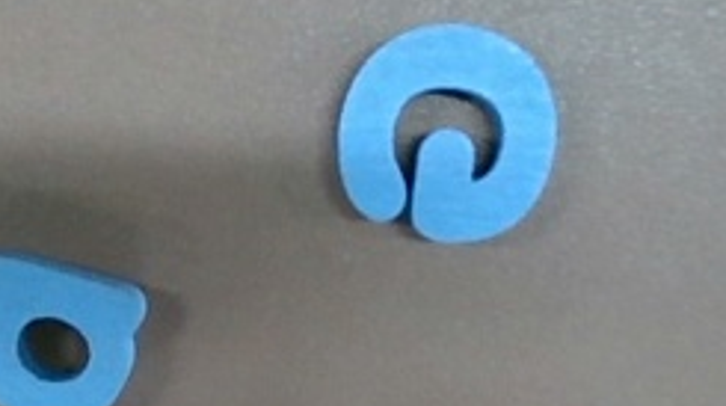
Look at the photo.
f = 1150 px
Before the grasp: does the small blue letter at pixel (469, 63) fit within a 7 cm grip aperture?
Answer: yes
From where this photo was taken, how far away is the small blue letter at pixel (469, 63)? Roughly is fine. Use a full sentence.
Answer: In this image, the depth of the small blue letter at pixel (469, 63) is roughly 16 cm.
